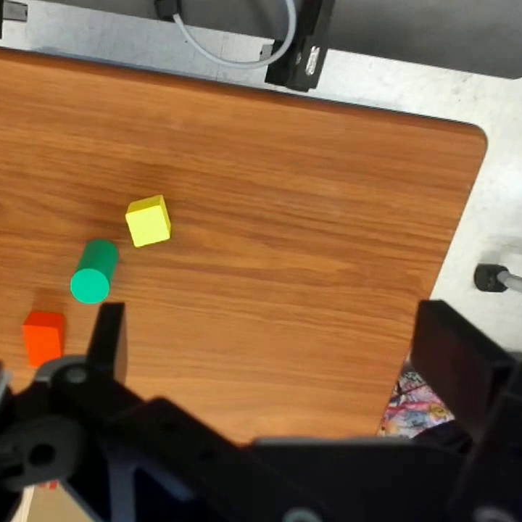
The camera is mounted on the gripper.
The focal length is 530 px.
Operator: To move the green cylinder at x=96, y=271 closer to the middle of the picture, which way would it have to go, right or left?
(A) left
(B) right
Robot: B
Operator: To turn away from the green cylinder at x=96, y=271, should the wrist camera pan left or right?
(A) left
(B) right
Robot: B
